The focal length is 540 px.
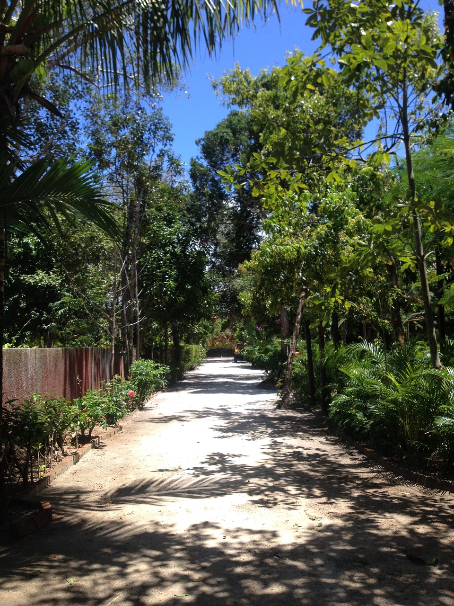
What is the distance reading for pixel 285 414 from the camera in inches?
566

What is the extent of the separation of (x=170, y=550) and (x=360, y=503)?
2.41 metres

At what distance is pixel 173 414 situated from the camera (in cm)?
1499

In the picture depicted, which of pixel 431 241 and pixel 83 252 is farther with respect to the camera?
pixel 83 252

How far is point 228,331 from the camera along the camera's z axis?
75250 millimetres

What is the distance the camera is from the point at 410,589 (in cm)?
374

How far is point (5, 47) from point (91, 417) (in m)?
6.13

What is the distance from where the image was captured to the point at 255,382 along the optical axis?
26875mm

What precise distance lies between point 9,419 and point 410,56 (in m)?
6.54

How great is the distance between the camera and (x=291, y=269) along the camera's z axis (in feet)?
39.8

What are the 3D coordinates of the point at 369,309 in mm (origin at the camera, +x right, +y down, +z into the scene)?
(2992, 134, 11352)

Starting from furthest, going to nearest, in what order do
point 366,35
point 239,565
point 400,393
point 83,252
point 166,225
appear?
point 166,225
point 83,252
point 400,393
point 366,35
point 239,565

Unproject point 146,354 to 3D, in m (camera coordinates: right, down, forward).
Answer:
(-4.17, 2.69, 28.05)

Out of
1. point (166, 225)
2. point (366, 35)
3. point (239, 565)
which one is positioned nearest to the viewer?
point (239, 565)

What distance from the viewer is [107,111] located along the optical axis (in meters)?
15.1

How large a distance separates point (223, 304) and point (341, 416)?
23.6m

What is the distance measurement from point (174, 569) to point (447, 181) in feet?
20.3

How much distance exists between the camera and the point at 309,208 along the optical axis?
1571 cm

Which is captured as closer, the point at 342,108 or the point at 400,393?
the point at 400,393

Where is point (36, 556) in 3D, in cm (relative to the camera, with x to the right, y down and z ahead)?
(-156, 208, 443)

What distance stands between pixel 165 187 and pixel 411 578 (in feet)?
47.8

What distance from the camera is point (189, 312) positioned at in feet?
75.7

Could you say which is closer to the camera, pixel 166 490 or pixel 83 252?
pixel 166 490
